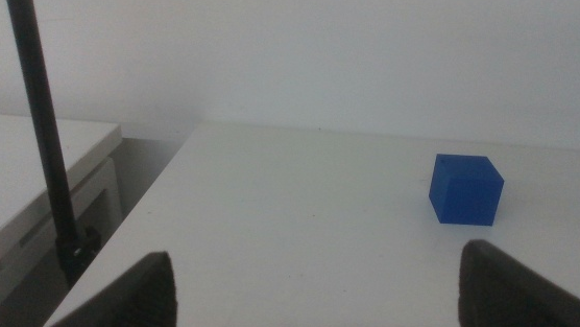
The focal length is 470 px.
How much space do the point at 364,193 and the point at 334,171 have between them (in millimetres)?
59

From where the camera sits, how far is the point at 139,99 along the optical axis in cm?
67.1

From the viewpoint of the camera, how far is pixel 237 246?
16.67 inches

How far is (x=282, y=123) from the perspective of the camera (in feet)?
2.176

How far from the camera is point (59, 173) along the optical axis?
1.552 feet

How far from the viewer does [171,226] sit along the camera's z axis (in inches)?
17.70

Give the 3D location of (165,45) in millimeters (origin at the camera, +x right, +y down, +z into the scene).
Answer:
(-164, -155, 628)

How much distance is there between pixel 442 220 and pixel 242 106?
0.322 meters

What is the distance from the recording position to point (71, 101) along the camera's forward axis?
26.96 inches

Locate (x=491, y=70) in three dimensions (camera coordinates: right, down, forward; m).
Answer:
(0.255, -0.117, 0.590)

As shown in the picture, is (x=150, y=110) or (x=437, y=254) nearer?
(x=437, y=254)

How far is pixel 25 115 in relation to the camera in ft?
2.290

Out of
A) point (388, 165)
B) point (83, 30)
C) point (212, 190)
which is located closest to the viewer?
point (212, 190)

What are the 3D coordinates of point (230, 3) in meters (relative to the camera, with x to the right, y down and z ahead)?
(-0.074, -0.198, 0.590)

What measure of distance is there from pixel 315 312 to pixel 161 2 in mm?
438

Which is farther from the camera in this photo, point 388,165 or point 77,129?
point 77,129

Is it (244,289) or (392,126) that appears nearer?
(244,289)

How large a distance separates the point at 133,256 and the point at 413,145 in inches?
15.20

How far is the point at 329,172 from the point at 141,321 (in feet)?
1.516

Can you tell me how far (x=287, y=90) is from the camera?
0.637 meters

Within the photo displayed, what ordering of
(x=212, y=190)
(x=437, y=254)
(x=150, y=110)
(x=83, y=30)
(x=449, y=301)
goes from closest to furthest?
(x=449, y=301), (x=437, y=254), (x=212, y=190), (x=83, y=30), (x=150, y=110)

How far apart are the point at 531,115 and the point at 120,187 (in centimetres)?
60.4

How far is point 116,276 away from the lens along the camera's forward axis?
385mm
